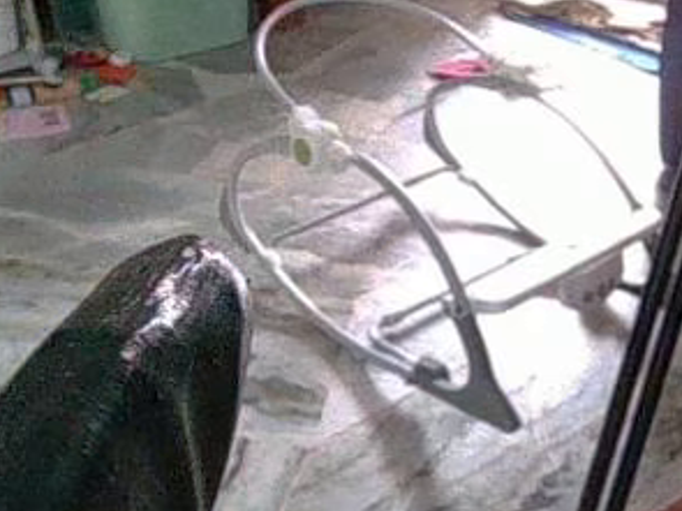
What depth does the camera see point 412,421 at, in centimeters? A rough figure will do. 120
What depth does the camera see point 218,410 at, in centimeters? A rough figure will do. 9
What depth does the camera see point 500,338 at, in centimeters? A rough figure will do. 133
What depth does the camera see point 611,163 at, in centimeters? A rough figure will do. 134
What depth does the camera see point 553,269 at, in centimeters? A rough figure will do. 115
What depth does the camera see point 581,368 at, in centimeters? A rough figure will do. 128
